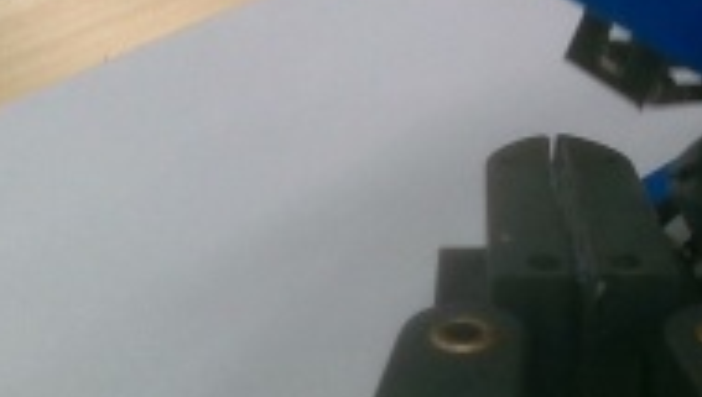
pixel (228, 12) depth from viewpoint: 24.1cm
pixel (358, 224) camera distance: 17.8cm
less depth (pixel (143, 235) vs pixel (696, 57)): Pixel (696, 57)
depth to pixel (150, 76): 22.4cm
